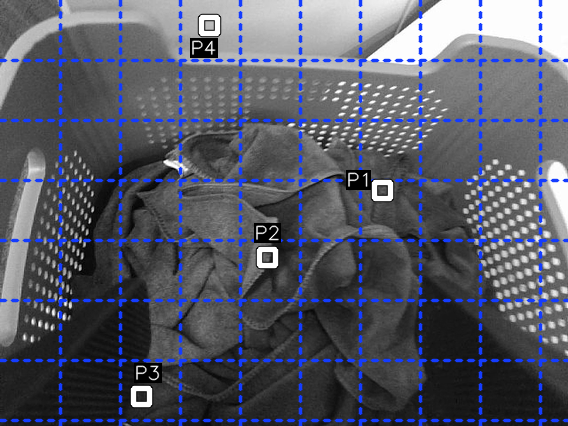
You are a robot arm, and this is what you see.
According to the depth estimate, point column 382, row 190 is 0.379 m from the camera.
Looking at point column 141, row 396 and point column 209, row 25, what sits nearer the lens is point column 141, row 396.
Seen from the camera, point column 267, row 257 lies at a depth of 0.277 m.
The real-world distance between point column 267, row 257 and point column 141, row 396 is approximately 0.128 m.
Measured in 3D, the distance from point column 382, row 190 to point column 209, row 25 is 0.202 m.
